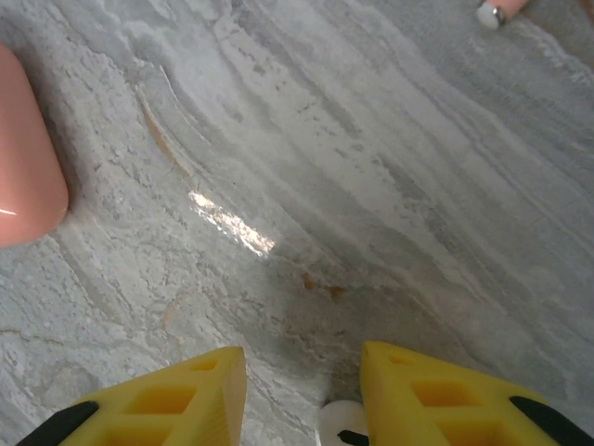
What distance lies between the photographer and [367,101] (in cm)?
8.0

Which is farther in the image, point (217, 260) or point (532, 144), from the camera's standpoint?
point (217, 260)

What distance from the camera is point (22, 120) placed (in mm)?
99

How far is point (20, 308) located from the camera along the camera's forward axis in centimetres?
13.4

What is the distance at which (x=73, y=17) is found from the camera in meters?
0.099

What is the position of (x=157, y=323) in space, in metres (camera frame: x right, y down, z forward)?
(-0.045, 0.032, 0.115)

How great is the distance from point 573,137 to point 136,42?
104mm

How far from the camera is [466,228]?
3.14 inches

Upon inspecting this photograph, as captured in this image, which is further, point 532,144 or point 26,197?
point 26,197

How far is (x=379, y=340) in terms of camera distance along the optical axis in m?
0.093

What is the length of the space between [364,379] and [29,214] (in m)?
0.102

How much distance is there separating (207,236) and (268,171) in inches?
1.05

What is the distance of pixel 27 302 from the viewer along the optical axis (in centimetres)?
13.2

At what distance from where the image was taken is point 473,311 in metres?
0.083

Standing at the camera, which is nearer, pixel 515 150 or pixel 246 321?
pixel 515 150

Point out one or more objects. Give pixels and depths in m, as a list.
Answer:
- loose earbud (341, 421): 0.098 m

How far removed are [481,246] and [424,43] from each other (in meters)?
0.045

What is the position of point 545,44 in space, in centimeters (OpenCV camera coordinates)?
(4.7, -3.4, 6.8)
